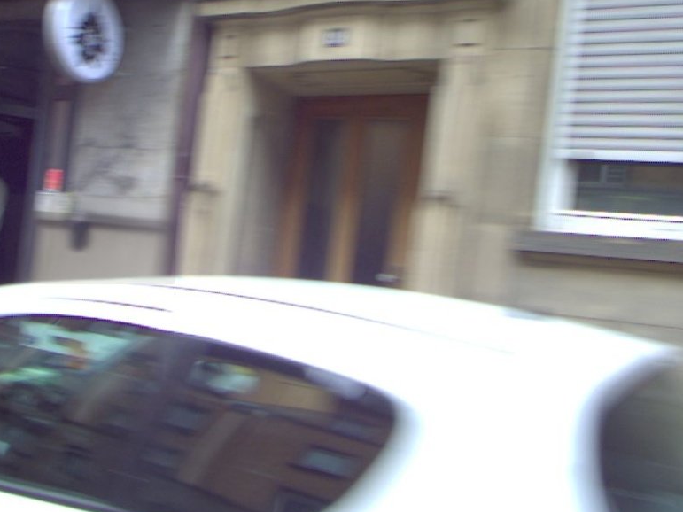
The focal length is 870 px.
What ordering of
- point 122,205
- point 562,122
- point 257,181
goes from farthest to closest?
point 257,181
point 122,205
point 562,122

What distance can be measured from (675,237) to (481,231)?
3.11 ft

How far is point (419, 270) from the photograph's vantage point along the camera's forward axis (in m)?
4.82

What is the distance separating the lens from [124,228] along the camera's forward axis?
17.7 ft

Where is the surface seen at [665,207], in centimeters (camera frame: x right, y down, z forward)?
(169, -24, 493)

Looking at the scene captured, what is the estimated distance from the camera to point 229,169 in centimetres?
555

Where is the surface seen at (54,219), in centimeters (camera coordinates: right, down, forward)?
(-193, -24, 569)

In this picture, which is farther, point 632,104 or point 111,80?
point 111,80

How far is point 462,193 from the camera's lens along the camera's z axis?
4810mm

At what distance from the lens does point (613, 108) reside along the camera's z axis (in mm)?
4846

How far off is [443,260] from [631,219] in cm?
99

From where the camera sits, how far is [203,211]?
17.8ft

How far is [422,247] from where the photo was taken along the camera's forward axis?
4813 mm

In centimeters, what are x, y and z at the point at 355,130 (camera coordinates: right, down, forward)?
(8, -81, 606)

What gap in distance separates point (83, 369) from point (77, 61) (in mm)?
3081

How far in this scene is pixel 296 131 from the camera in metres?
6.23

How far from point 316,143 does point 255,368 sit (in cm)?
473

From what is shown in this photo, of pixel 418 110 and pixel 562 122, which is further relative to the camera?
pixel 418 110

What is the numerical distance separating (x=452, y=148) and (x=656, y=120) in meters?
1.02

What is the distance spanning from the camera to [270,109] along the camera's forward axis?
19.5 feet

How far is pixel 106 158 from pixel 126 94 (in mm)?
435

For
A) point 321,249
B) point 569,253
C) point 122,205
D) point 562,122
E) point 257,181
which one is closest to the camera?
point 569,253

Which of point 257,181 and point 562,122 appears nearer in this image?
point 562,122
